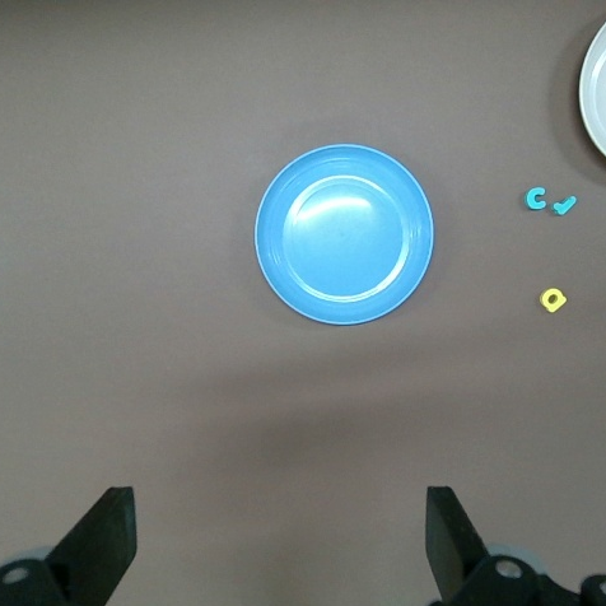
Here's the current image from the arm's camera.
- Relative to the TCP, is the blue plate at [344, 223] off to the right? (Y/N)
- Y.
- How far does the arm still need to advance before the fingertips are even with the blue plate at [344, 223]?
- 16.2 inches.
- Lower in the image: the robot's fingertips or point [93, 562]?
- Point [93, 562].
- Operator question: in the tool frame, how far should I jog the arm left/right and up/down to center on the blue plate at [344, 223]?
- 1.8 inches right, 5.0 inches up.
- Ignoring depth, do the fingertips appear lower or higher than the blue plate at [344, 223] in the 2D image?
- Lower.
